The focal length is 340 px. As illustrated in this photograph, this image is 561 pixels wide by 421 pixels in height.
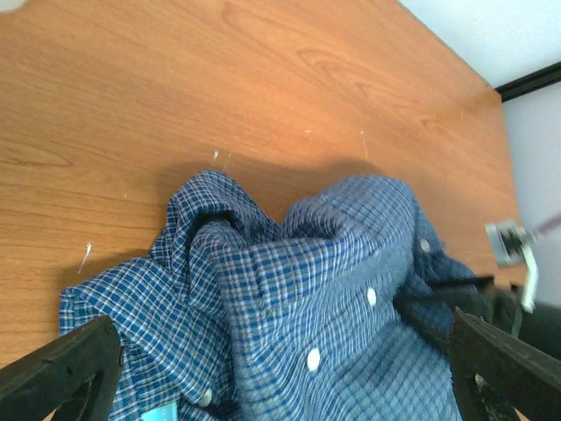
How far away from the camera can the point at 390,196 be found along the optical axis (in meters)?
0.30

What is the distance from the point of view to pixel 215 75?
292 mm

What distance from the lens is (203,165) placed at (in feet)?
0.89

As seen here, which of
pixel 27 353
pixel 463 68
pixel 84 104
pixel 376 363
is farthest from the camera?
pixel 463 68

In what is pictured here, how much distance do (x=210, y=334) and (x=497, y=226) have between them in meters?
0.27

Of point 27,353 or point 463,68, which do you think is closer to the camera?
point 27,353

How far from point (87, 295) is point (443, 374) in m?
0.28

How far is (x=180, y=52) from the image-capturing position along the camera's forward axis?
275mm

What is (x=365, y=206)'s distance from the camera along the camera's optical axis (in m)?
0.27

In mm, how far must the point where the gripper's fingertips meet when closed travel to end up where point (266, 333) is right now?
95

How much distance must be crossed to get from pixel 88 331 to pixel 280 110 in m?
0.28

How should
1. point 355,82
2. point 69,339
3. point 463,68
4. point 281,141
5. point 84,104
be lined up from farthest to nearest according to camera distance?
point 463,68 → point 355,82 → point 281,141 → point 84,104 → point 69,339

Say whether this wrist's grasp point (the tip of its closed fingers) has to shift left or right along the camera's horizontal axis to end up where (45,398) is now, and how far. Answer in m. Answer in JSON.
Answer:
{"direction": "left", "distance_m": 0.048}

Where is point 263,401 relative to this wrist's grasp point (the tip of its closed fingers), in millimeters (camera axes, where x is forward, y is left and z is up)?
(90, 9, -68)

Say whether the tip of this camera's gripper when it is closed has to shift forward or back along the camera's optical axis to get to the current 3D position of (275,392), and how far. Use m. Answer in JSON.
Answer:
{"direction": "forward", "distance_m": 0.093}

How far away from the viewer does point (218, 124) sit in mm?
285

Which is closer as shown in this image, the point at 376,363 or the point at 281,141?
the point at 376,363

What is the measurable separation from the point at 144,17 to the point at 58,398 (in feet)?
0.89

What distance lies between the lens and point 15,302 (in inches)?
7.22

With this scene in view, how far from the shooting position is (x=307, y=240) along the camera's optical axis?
0.692 feet

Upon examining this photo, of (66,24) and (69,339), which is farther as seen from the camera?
(66,24)

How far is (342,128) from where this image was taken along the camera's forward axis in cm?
38.6

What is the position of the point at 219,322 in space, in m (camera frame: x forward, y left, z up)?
(0.222, 0.038, -0.072)

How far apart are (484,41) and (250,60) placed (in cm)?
57.0

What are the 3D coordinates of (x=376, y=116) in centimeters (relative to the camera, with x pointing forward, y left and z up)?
(43.3, -12.5, 12.1)

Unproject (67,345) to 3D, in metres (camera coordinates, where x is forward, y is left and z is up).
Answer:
(0.075, 0.047, -0.030)

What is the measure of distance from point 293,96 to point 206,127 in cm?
11.1
